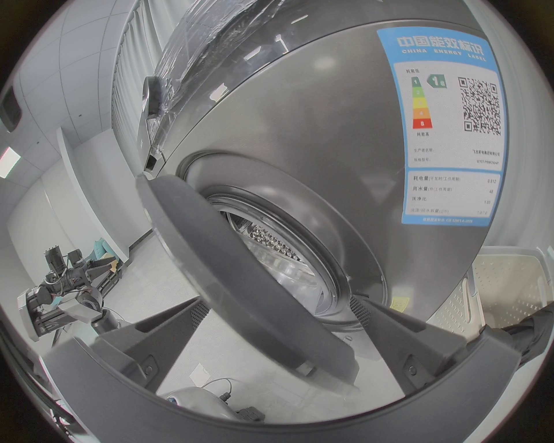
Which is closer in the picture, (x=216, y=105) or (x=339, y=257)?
(x=216, y=105)

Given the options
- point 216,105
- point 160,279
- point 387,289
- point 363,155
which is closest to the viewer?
point 363,155

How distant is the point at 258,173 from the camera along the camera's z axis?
127 mm

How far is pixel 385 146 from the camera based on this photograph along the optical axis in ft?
0.20

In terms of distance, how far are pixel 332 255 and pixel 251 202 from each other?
0.10 m

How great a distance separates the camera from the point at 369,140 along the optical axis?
0.212ft

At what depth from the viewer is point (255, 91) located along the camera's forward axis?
0.08 meters

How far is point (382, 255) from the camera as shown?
0.335 feet

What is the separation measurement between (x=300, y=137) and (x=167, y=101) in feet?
0.51

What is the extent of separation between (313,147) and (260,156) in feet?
0.14

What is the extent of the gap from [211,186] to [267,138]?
12.5cm

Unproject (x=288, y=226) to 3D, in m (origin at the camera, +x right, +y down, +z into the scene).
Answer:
(0.011, 0.005, 0.157)

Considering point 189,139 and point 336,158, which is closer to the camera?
point 336,158

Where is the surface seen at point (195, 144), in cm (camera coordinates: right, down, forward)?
(-9.0, -8.4, 14.1)

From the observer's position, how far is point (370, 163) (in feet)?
0.23

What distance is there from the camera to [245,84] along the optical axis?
76mm

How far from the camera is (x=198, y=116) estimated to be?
112mm
